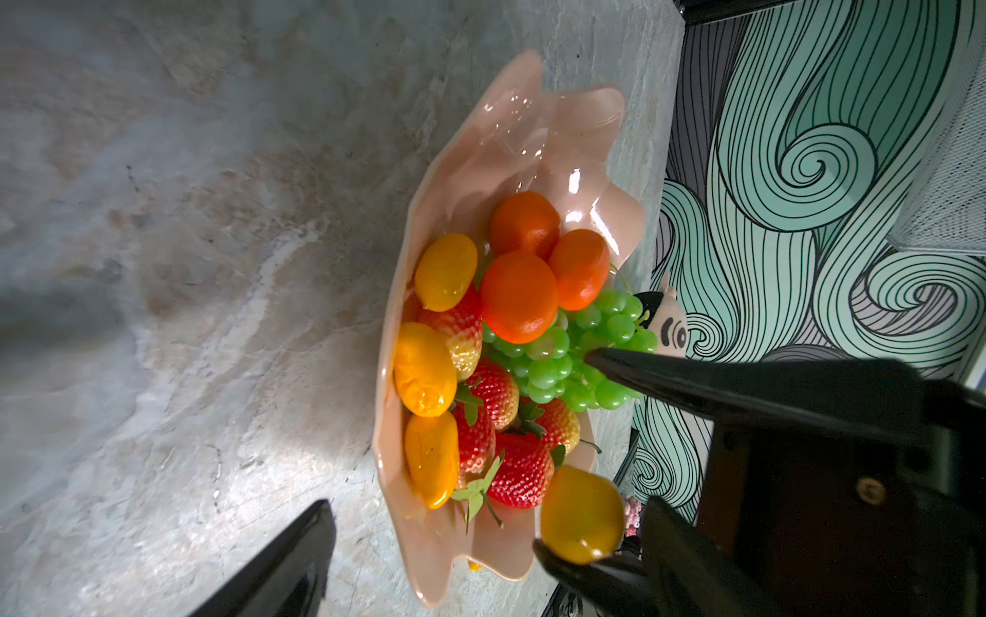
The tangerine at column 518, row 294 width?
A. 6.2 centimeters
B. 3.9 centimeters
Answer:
B
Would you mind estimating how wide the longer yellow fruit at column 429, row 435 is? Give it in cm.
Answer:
2.2 centimeters
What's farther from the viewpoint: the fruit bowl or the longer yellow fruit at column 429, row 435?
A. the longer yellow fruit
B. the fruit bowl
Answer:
B
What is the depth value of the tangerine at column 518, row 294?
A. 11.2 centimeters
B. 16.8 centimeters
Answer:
B
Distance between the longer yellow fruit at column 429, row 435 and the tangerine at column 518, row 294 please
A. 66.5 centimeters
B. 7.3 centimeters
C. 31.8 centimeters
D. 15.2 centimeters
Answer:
B
